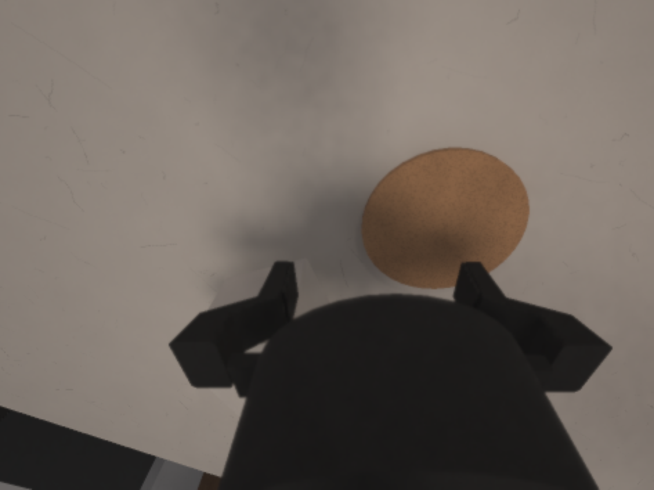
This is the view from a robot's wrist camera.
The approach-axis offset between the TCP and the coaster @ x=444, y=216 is 3 centimetres.
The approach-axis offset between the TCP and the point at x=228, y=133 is 4 centimetres.
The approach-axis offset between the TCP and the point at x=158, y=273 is 4 centimetres.
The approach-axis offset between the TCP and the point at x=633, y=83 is 3 centimetres.
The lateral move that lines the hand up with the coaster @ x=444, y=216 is 4 centimetres right.
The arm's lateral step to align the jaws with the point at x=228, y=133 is 7 centimetres left.
